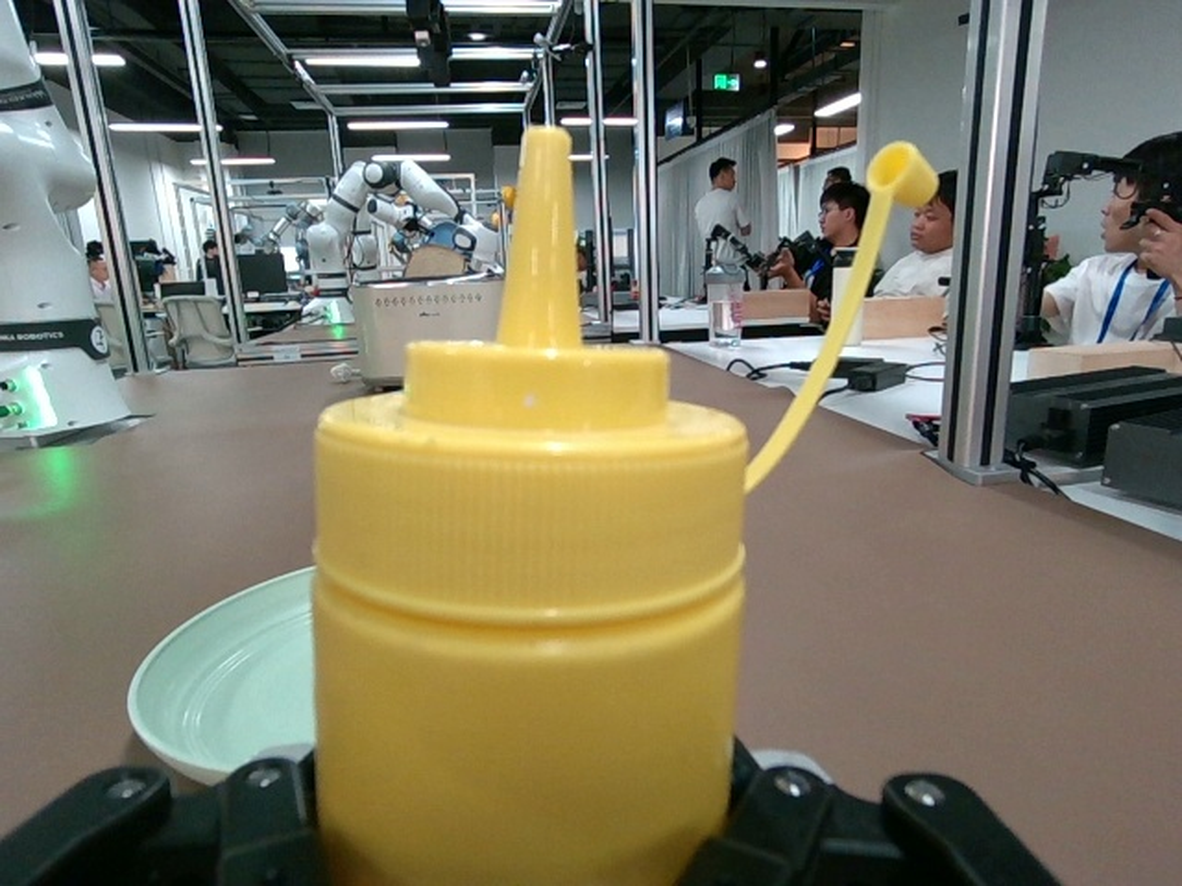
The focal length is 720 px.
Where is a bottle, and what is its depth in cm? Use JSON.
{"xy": [527, 598], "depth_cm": 7.6}
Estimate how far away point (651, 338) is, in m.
1.74
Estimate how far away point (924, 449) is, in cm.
70.3
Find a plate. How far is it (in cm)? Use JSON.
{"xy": [218, 696], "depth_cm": 31.5}
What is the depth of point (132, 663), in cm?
36.1
